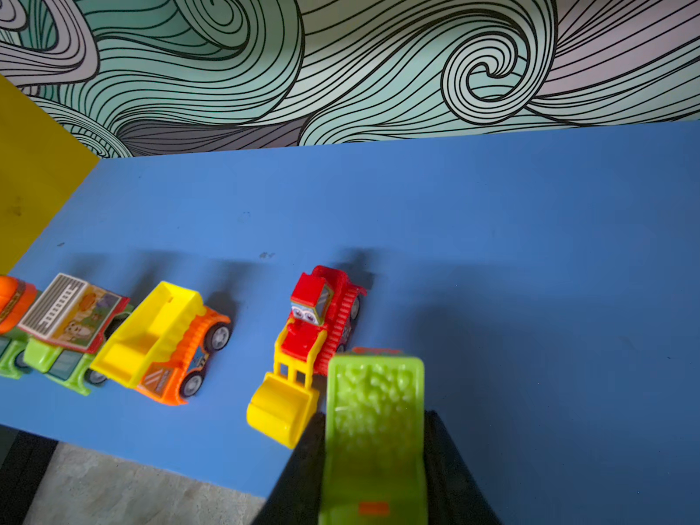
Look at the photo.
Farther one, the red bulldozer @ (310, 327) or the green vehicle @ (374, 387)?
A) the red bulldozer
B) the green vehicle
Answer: A)
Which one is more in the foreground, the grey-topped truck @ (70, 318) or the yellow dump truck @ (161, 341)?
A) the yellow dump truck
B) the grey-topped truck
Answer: A)
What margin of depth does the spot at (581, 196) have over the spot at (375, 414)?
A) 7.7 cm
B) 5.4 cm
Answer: A)
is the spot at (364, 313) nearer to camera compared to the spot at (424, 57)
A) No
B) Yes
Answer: B)
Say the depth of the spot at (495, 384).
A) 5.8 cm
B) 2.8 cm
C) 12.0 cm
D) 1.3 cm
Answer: C)
